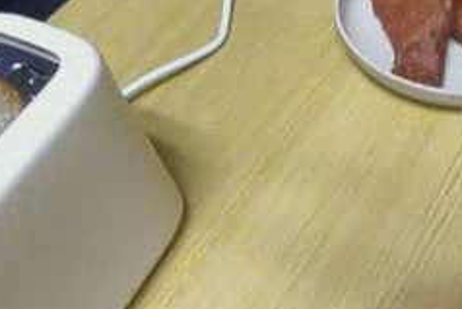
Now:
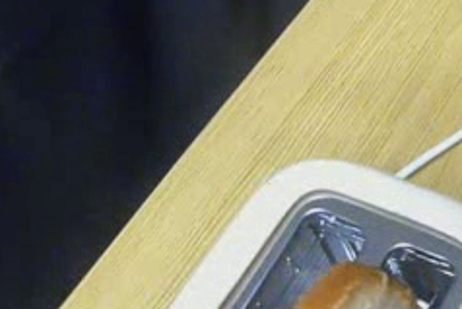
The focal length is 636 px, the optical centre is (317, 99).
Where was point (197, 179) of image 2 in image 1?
out of view
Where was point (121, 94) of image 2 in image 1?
out of view
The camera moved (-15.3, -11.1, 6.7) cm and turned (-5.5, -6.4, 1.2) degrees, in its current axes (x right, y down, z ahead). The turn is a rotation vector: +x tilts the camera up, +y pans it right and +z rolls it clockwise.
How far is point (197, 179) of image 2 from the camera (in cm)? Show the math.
Match in image 1: out of view, so can't triangulate
Estimated depth ≈ 49.7 cm
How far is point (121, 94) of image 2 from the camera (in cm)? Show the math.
Match in image 1: out of view, so can't triangulate
Estimated depth ≈ 85.7 cm
